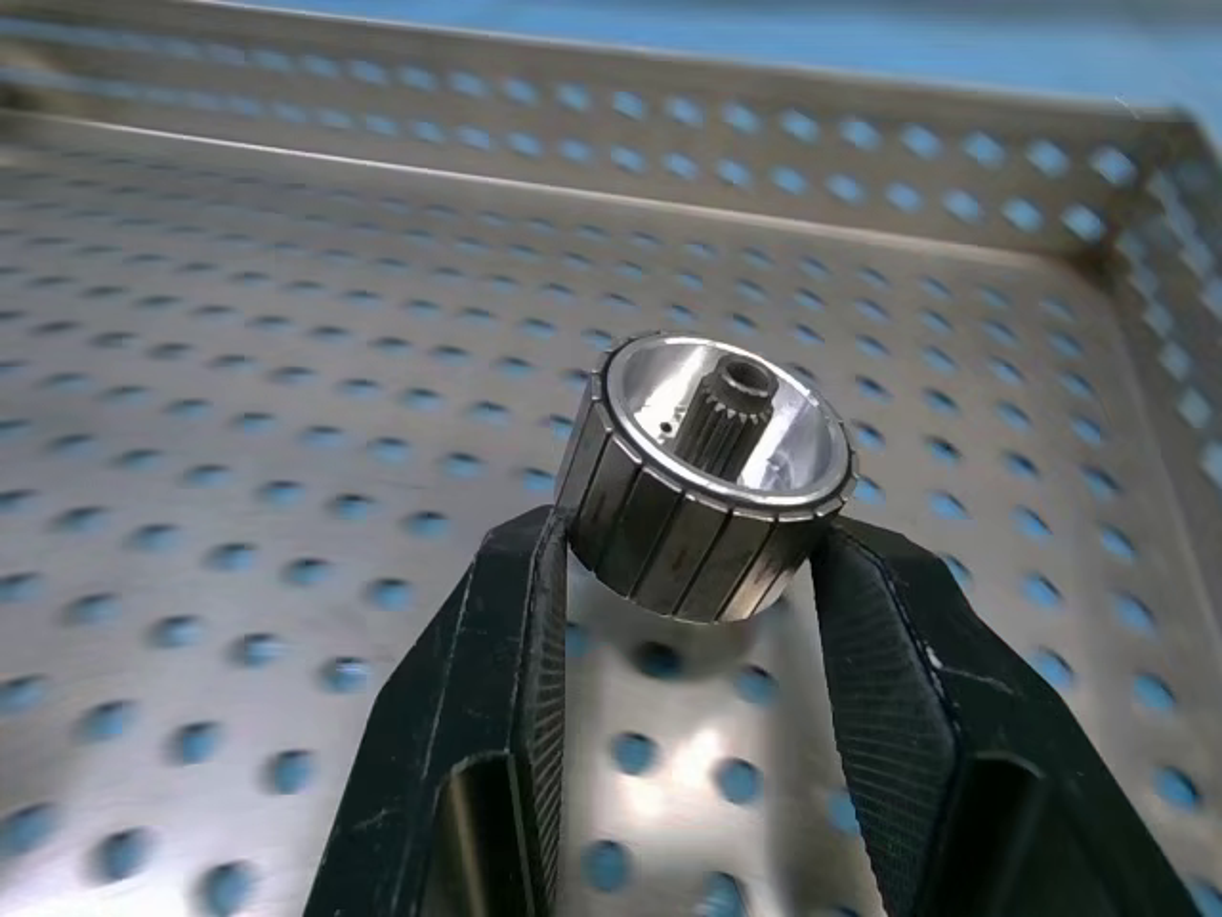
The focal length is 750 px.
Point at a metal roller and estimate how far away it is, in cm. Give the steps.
Position in the image: (757, 467)
Opposite edges: (636, 601), (759, 355)
Apparent size = sqrt((759 - 636)**2 + (601 - 355)**2) = 275 px
Physical size ~ 3.7 cm
Depth = focal length * physical size / apparent size = 750 * 3.7 / 275 = 10.1 cm
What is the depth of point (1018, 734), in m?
0.060
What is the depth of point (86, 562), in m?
0.124
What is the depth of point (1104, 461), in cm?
14.5
